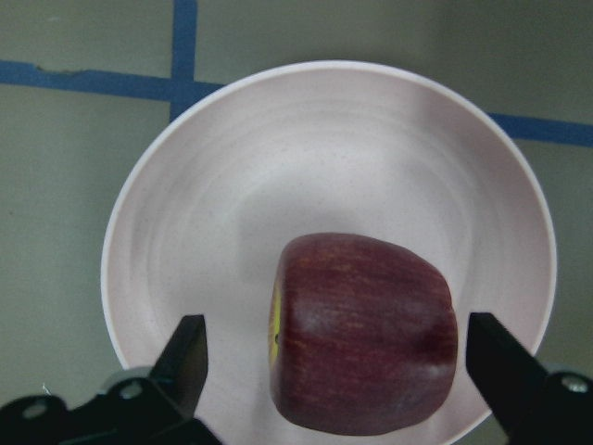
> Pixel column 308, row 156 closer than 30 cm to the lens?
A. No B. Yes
B.
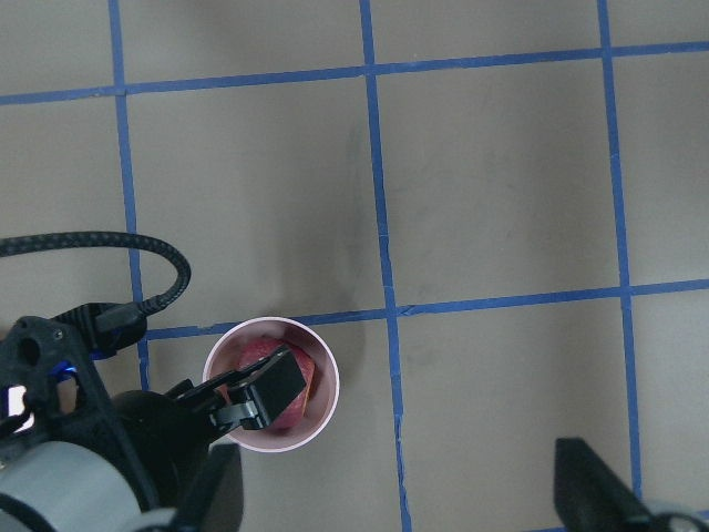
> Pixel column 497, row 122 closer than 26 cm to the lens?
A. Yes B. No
B.
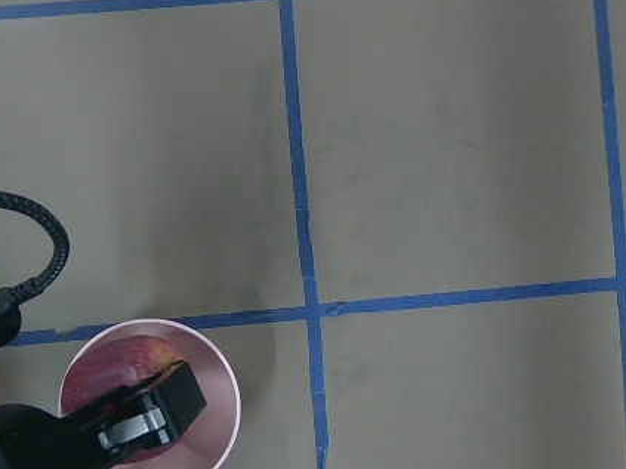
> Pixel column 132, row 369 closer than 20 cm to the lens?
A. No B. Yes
A.
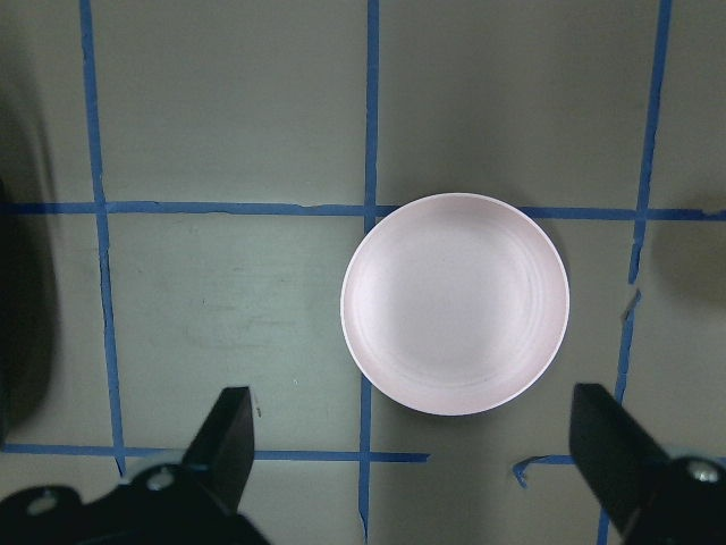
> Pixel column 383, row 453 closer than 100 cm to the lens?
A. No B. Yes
B.
